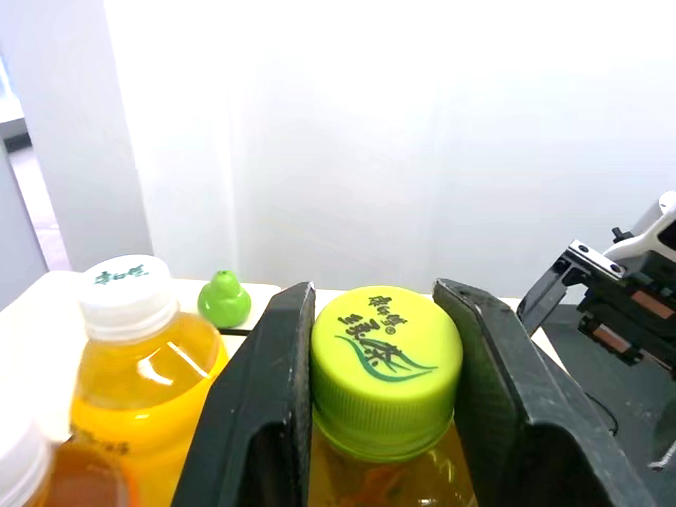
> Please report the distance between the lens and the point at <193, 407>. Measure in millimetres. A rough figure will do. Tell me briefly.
145 mm from the camera.
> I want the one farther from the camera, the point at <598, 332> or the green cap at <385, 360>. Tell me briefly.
The point at <598, 332>, by depth.
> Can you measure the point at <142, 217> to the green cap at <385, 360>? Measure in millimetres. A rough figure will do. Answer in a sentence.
I get 771 mm.
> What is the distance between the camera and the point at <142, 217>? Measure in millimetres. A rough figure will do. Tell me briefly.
Around 747 mm.
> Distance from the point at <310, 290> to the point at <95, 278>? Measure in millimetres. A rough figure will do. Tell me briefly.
92 mm or so.
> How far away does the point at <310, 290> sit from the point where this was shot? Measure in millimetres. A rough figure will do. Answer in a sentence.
The point at <310, 290> sits about 93 mm away.
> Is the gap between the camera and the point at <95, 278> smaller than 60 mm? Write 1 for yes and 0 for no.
0
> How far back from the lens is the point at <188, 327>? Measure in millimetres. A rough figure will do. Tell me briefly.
Depth: 157 mm.
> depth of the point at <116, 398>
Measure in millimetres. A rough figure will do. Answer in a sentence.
The point at <116, 398> sits about 140 mm away.
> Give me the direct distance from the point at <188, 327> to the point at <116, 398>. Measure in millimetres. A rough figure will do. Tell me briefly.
Approximately 33 mm.
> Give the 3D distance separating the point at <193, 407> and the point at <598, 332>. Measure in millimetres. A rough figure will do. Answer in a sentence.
It's about 190 mm.
